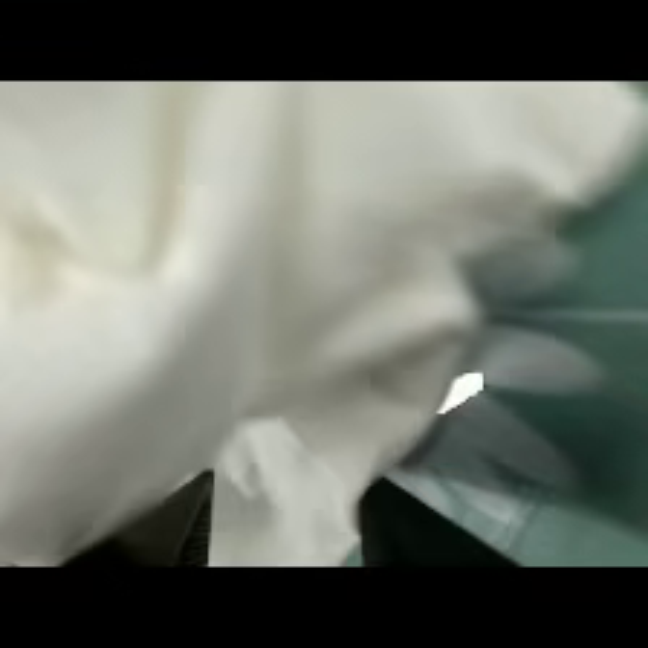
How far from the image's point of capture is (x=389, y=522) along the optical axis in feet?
0.531

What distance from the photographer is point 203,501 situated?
0.171m

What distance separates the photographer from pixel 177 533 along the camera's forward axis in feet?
0.485
